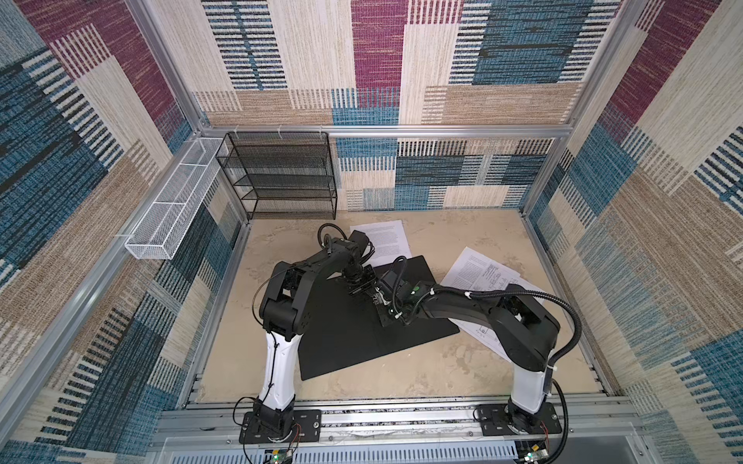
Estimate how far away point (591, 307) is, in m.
0.909
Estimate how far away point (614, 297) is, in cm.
81.8
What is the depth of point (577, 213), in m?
0.967
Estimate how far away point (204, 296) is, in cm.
97.6
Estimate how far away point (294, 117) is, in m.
0.941
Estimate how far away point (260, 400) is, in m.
0.646
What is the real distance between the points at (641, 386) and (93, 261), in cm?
130.0
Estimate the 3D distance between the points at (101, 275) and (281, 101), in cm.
64.1
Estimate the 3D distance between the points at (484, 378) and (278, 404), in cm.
55.2
